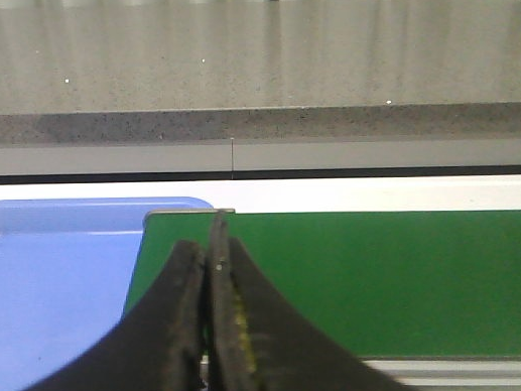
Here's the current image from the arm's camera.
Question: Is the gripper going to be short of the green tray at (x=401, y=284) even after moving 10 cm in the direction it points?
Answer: Yes.

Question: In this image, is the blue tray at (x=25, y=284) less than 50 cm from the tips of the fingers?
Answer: Yes.

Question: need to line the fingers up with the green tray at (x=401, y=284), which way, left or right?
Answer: Right.

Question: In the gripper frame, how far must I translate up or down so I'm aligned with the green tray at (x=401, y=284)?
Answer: Down 12.8 cm.

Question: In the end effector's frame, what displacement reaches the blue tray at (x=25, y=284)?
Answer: Left 15.7 cm, down 19.0 cm, forward 28.5 cm.

